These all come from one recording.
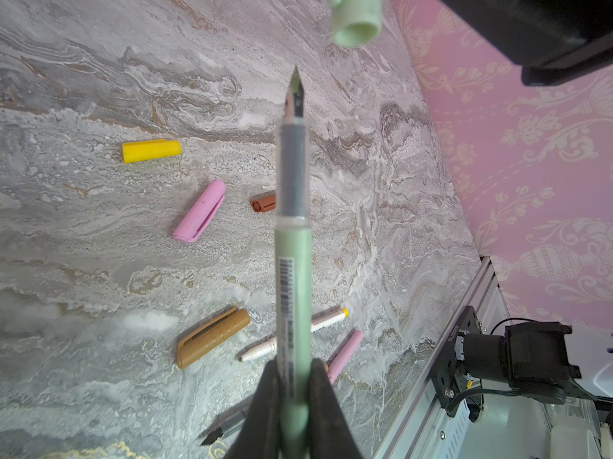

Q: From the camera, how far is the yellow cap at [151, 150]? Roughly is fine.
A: 19 cm.
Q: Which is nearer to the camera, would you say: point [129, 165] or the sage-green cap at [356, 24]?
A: The sage-green cap at [356, 24].
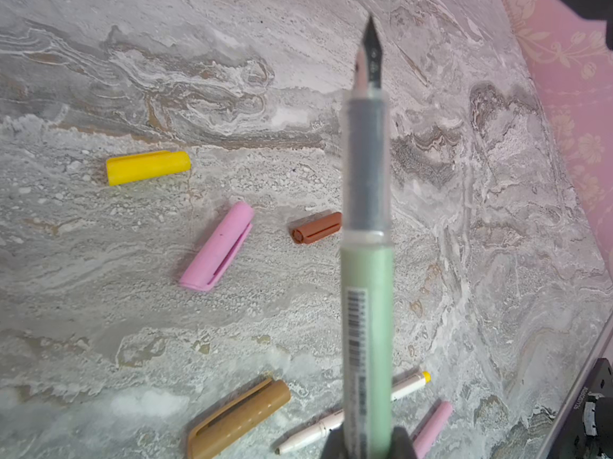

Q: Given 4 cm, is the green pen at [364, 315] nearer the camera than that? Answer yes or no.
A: No.
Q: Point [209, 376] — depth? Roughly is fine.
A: 21 cm.
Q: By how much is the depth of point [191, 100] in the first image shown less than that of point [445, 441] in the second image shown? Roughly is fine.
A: 5 cm.
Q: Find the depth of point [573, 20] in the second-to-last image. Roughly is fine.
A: 8 cm.
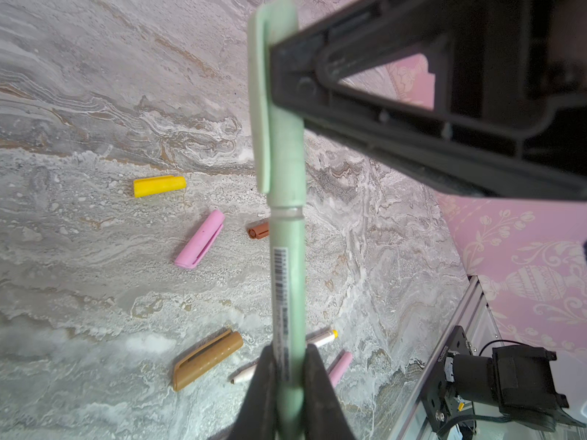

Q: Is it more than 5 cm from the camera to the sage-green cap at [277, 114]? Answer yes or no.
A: Yes.
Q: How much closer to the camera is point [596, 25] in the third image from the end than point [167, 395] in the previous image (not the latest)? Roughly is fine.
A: 12 cm.
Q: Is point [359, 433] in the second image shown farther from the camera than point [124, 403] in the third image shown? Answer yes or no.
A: No.
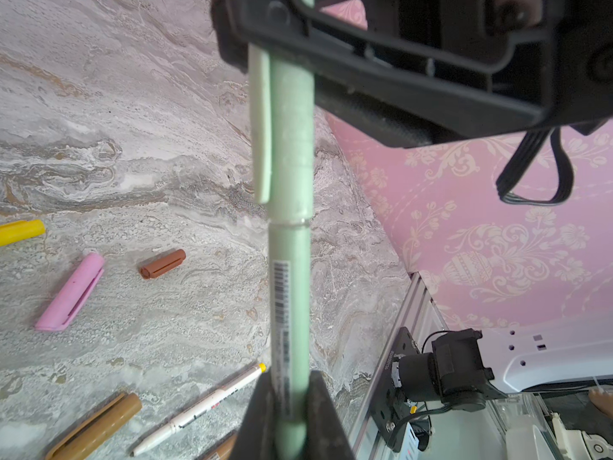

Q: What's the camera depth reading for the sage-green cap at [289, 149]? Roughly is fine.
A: 7 cm.
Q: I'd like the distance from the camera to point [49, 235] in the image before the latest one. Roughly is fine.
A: 16 cm.
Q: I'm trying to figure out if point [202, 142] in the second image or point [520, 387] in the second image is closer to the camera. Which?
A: Point [202, 142] in the second image.
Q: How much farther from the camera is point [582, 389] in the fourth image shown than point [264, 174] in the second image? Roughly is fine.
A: 8 cm.
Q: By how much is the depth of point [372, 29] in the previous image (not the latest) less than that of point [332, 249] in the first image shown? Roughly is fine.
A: 24 cm.
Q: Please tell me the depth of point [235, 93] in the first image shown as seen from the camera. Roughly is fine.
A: 26 cm.
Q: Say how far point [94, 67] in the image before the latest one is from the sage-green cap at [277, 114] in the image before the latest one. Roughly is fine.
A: 23 cm.
